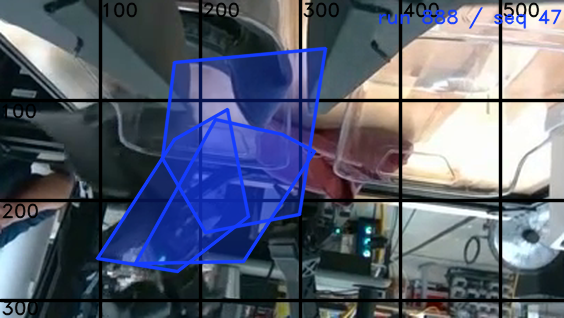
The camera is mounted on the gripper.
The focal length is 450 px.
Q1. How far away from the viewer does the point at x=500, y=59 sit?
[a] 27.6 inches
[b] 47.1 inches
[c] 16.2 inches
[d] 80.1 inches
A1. [c] 16.2 inches

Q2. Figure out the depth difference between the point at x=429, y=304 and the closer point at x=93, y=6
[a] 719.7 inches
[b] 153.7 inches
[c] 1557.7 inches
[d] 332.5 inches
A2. [b] 153.7 inches

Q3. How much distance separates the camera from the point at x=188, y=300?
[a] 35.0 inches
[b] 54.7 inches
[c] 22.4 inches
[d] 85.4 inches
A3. [c] 22.4 inches

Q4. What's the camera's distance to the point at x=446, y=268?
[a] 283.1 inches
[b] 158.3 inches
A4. [b] 158.3 inches

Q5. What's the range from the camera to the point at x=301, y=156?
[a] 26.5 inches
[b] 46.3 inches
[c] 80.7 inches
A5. [a] 26.5 inches

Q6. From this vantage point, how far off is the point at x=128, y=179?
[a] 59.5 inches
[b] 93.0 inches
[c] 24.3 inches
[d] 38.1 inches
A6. [c] 24.3 inches

